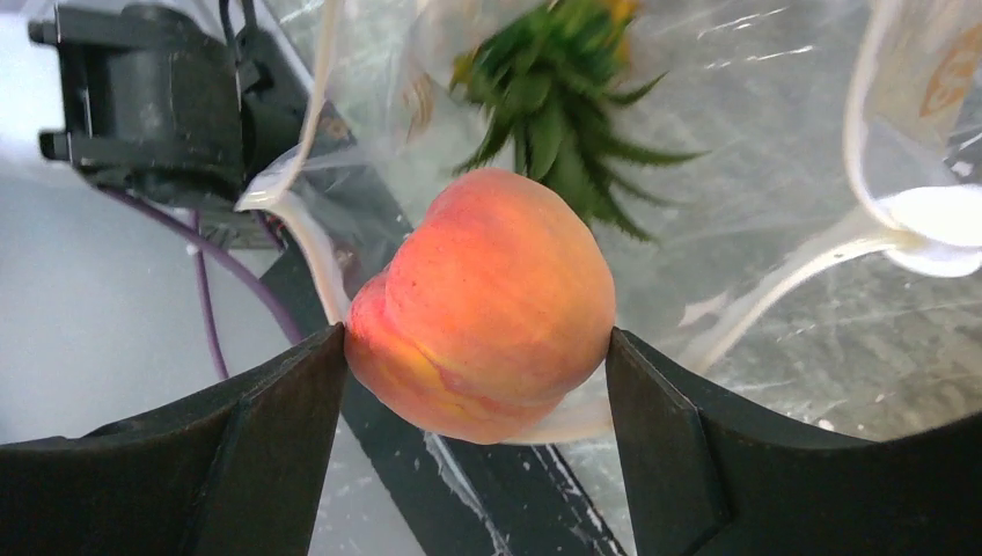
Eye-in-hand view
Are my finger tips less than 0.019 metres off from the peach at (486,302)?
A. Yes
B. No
B
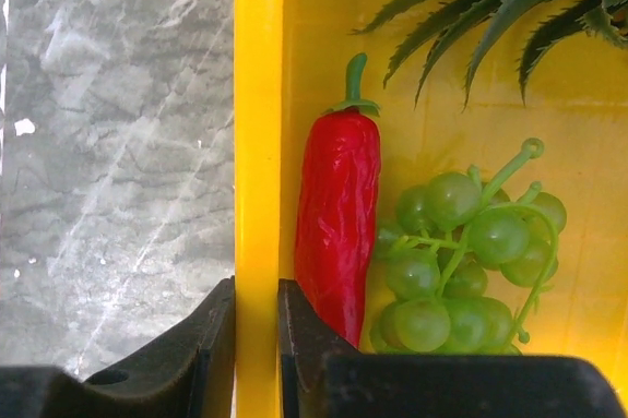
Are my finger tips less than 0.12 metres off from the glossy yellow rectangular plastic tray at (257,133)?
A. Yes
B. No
A
